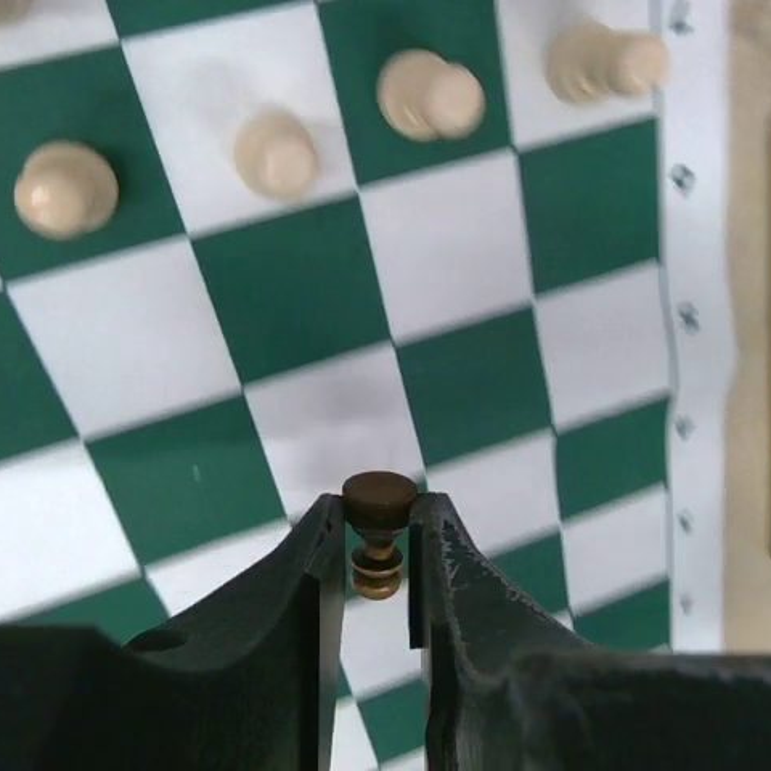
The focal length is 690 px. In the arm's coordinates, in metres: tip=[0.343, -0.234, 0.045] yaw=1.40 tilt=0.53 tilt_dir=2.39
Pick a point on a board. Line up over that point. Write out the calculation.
Board: pixel (48, 418)
Where the gripper would land: (359, 447)
Offset right in the picture ≈ -0.068 m
Offset up in the picture ≈ 0.018 m
Picture right, in the arm's axes = (cos(yaw), sin(yaw)) = (cos(1.40), sin(1.40)) = (0.170, 0.985)
Picture up, in the arm's axes = (-sin(yaw), cos(yaw)) = (-0.985, 0.170)
Move = offset right · picture right + offset up · picture up = -0.068 · (0.170, 0.985) + 0.018 · (-0.985, 0.170) = (-0.029, -0.064) m
Target = tip + move = (0.343, -0.234) + (-0.029, -0.064) = (0.314, -0.298) m
Length of the move = √((-0.029)² + (-0.064)²) = 0.070 m
Lined up before the move (within 0.02 m)? 0.070 ≥ 0.02, so no
